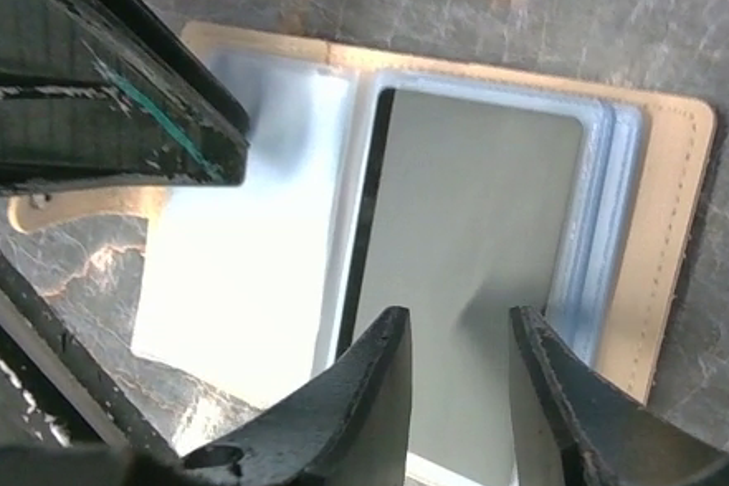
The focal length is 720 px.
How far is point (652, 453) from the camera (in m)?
0.074
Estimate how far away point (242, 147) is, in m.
0.181
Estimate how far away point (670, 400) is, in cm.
15.5
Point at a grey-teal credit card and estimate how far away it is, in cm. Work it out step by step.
Pixel: (470, 205)
Endpoints: (413, 452), (488, 105)
Apparent span = sqrt((488 - 413)**2 + (452 - 105)**2) = 355 px
Real span ~ 8.5 cm
Depth = focal length * real span / apparent span = 720 * 8.5 / 355 = 17.2 cm
